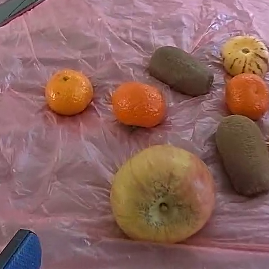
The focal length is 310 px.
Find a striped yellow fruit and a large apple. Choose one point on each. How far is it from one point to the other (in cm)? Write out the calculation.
Striped yellow fruit: pixel (245, 55), depth ≈ 31.7 cm
Large apple: pixel (162, 193), depth ≈ 18.7 cm
Gap in the image plane ≈ 15.8 cm
Depth gap = 31.7 - 18.7 = 13.0 cm
Straight-line distance = √(gap in the image plane² + depth gap²) = √(15.8² + 13.0²) = 20.5 cm
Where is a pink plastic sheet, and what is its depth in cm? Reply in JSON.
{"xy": [106, 18], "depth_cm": 36.3}
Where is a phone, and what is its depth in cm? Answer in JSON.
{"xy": [9, 11], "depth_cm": 42.4}
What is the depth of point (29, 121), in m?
0.264
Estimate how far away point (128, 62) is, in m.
0.317
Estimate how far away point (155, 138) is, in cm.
26.7
